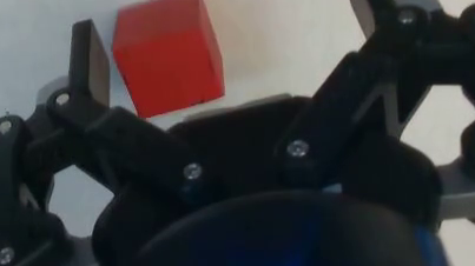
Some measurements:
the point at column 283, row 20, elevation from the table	0.0 centimeters
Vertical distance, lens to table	37.8 centimeters
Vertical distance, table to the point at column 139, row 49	5.0 centimeters
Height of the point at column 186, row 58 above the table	5.0 centimeters
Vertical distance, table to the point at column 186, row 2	1.7 centimeters
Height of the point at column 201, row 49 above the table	5.0 centimeters
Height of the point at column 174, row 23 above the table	3.9 centimeters
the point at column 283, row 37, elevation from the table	0.0 centimeters
